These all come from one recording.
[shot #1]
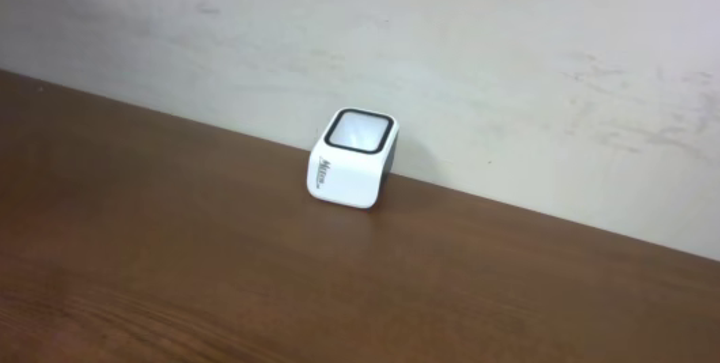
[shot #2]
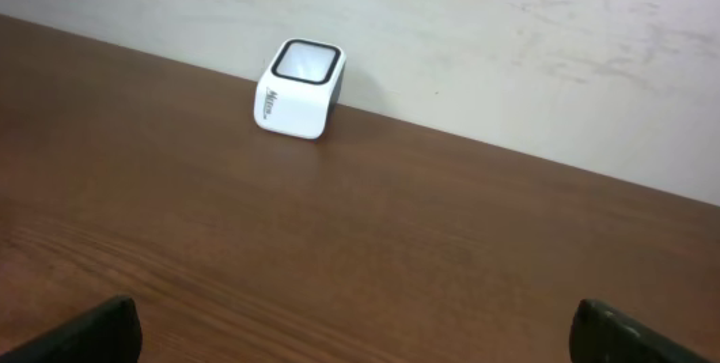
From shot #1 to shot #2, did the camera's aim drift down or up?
down
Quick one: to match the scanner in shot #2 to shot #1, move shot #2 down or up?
down
